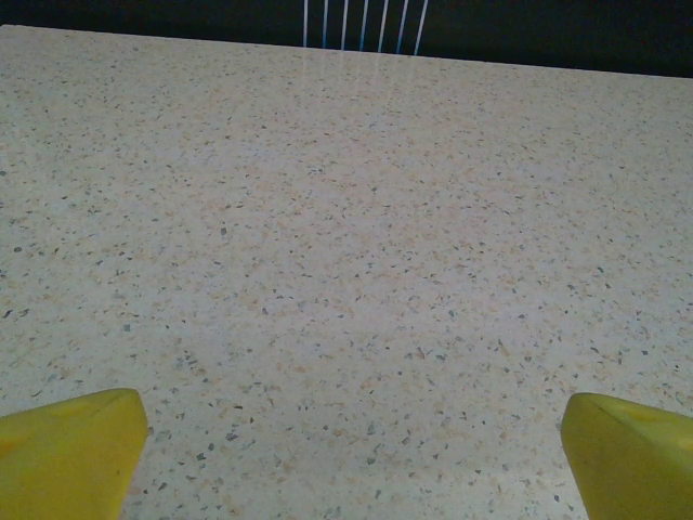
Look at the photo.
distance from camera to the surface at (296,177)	10.4 in
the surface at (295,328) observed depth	7.6 in
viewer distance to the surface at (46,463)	2.6 in
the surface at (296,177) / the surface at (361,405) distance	5.9 in
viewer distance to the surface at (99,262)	8.1 in
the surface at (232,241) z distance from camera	8.8 in
